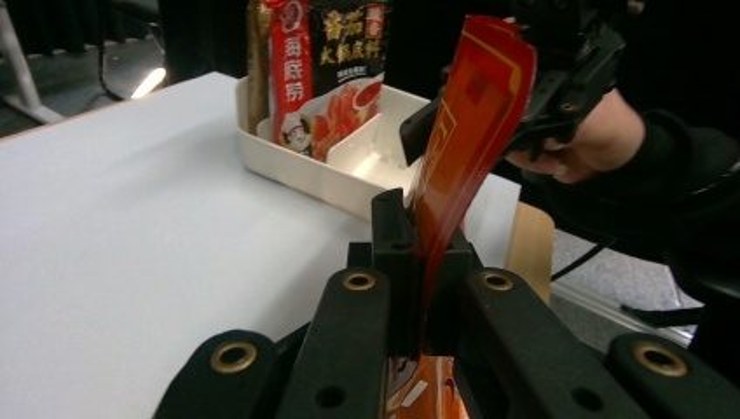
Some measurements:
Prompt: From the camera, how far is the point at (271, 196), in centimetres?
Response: around 39.0 centimetres

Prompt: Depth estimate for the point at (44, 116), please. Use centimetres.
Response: around 145.6 centimetres

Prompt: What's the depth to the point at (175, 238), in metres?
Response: around 0.322 metres

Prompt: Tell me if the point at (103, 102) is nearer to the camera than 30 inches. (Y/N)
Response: N

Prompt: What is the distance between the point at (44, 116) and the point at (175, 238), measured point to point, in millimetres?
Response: around 1624 millimetres

